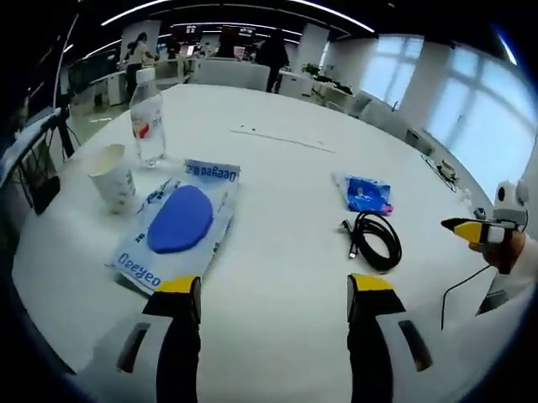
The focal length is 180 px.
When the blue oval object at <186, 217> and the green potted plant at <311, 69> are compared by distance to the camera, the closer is the blue oval object.
